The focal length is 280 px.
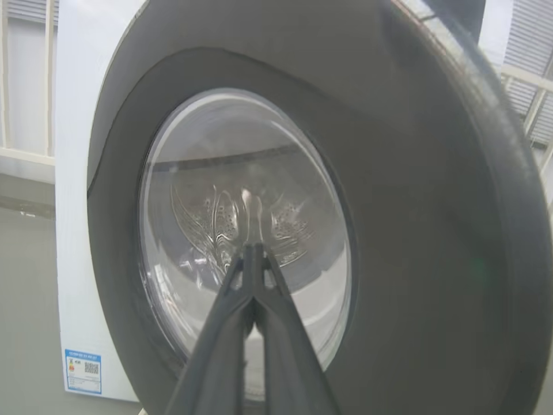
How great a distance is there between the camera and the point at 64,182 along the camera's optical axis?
0.40 metres

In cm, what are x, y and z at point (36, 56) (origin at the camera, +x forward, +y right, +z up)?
(109.6, -98.1, 62.1)

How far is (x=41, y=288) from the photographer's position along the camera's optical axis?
0.79 metres

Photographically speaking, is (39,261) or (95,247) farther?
(39,261)

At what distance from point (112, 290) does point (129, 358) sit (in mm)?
92

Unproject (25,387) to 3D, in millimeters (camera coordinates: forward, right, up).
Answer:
(517, -519, -373)

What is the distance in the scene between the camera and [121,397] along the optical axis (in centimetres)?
52.8

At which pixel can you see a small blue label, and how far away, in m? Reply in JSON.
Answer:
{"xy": [83, 372], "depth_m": 0.501}

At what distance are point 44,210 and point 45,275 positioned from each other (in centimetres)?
50.4

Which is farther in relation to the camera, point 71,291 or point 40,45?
point 40,45

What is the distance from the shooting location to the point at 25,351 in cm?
59.1

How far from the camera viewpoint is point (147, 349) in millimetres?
325

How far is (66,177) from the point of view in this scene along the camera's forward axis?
1.296 feet

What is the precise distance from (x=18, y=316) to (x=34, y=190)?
83.6cm

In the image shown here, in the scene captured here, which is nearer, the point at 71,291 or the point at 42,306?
the point at 71,291

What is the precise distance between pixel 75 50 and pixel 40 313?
0.72m

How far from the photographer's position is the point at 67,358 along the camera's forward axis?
0.49 meters

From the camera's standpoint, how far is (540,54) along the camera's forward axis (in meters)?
1.32
